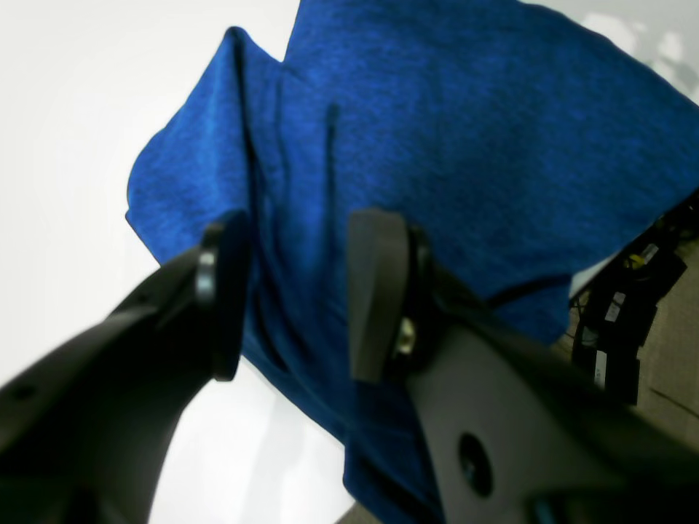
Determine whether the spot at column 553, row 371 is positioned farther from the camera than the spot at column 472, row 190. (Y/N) N
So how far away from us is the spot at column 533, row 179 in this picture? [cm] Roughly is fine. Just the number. 16
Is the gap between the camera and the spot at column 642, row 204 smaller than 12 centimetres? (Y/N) N
